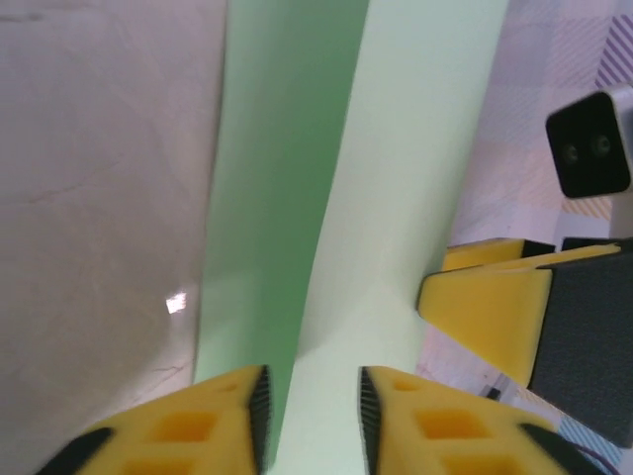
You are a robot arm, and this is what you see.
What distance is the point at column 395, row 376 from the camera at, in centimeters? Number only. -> 8.1
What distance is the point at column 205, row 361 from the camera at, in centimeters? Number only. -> 10.3
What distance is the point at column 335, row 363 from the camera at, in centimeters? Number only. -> 10.0
